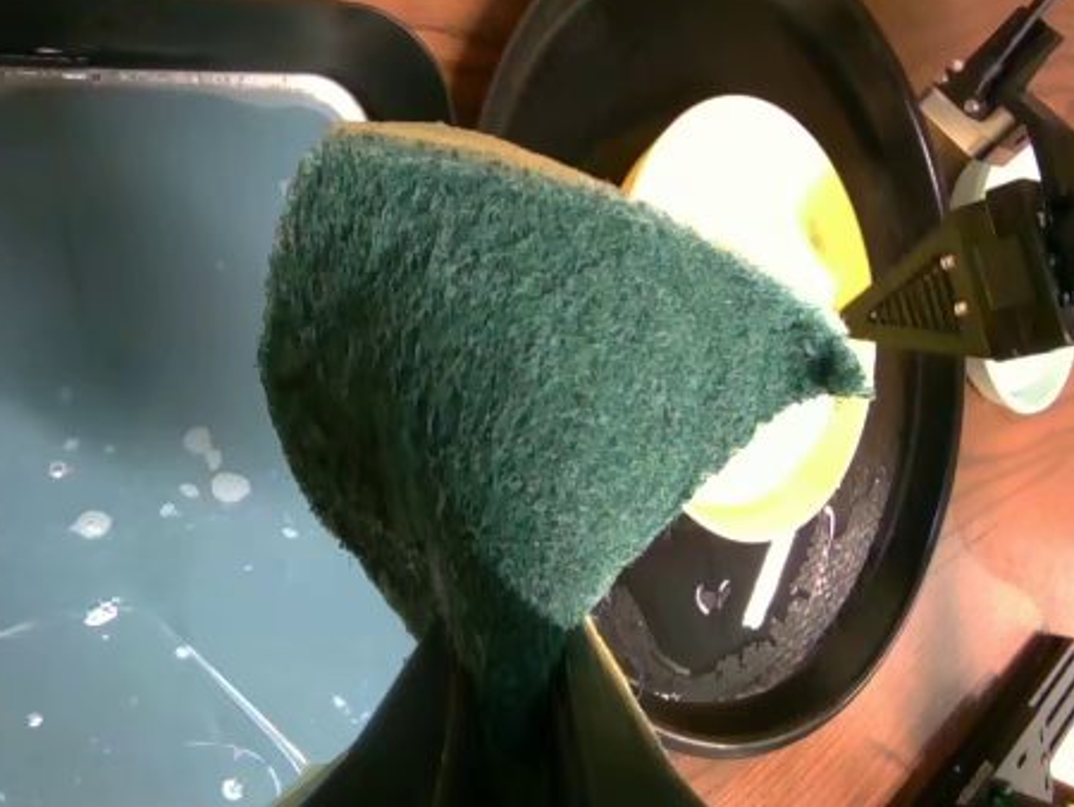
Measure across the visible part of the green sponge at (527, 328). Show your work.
Actual size ≈ 5.3 cm
Opposite edges: (325, 521), (652, 210)
Size in the image = √((652 − 325)² + (521 − 210)²) = 451 px
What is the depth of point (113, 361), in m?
0.192
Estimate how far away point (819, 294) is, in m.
0.391
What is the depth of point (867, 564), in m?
0.418
